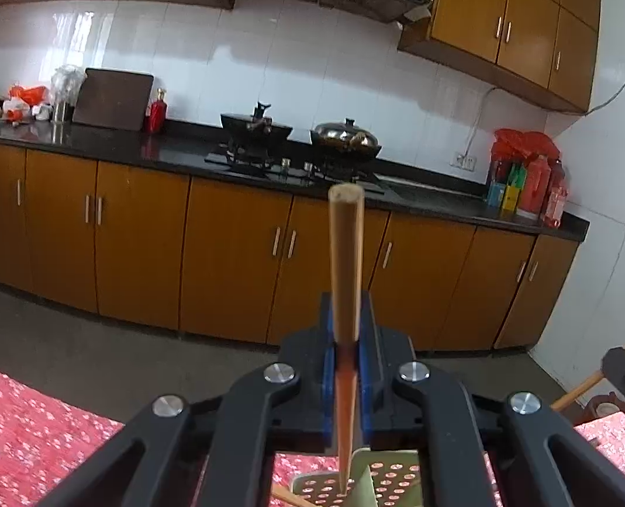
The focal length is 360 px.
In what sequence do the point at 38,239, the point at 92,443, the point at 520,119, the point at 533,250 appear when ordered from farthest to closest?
the point at 520,119 → the point at 533,250 → the point at 38,239 → the point at 92,443

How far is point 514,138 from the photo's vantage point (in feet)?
5.650

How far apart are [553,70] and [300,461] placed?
1.979m

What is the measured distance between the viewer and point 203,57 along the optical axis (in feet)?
4.943

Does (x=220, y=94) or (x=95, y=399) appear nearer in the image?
(x=95, y=399)

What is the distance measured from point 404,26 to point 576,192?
4.325 feet

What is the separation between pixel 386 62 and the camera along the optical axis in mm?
1622

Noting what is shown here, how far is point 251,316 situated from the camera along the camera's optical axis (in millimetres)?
1434

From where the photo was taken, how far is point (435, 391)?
0.066 m

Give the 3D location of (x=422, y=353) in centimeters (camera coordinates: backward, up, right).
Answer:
(-168.3, -50.5, 53.4)

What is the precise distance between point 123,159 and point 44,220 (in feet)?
1.522

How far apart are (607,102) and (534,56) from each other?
52.8 cm

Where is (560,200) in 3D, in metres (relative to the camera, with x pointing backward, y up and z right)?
(-1.504, 0.243, 1.264)

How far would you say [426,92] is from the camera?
1.700 m

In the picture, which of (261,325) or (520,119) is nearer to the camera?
(261,325)

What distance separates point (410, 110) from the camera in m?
1.729

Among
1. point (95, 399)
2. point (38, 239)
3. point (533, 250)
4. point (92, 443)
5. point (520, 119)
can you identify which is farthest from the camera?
point (520, 119)

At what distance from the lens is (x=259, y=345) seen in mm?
1546

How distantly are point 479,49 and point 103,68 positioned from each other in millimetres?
1858

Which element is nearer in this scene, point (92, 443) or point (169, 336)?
point (92, 443)

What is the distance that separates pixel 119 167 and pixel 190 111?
2.009 feet

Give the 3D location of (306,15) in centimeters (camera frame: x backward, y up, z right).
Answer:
(-148.6, 116.1, -5.5)

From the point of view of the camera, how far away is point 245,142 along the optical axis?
1375 millimetres
